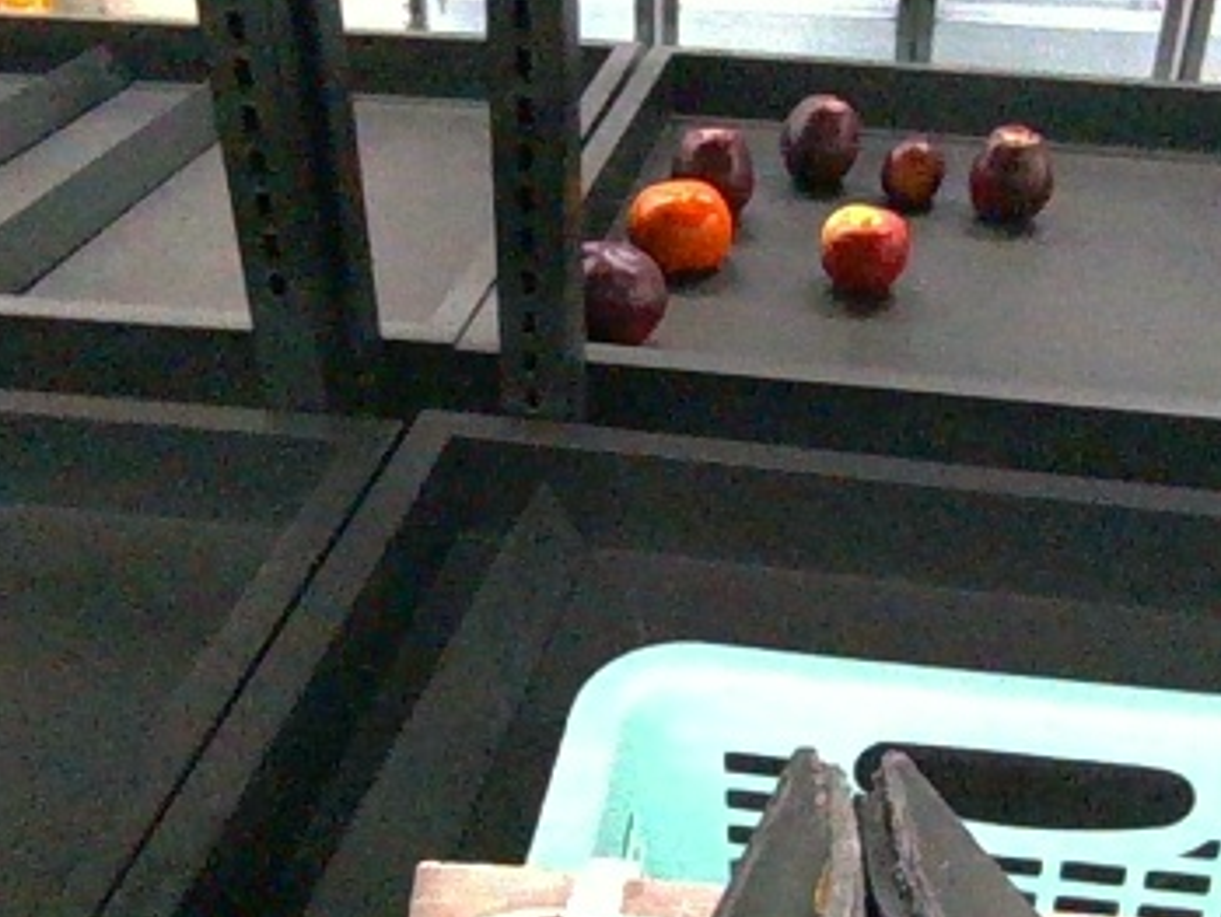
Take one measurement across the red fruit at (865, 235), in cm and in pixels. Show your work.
Physical size: about 7.5 cm
Edges: (865, 204), (865, 295)
Apparent size = 295 - 204 = 91 px
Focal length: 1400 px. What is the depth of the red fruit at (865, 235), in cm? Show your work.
Depth = focal length * physical size / apparent size = 1400 * 7.5 / 91 = 115.4 cm
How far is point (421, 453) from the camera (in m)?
0.806
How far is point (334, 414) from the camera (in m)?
0.869
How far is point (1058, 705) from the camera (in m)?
0.439
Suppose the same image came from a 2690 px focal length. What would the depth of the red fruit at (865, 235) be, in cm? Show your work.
Depth = focal length * physical size / apparent size = 2690 * 7.5 / 91 = 221.7 cm
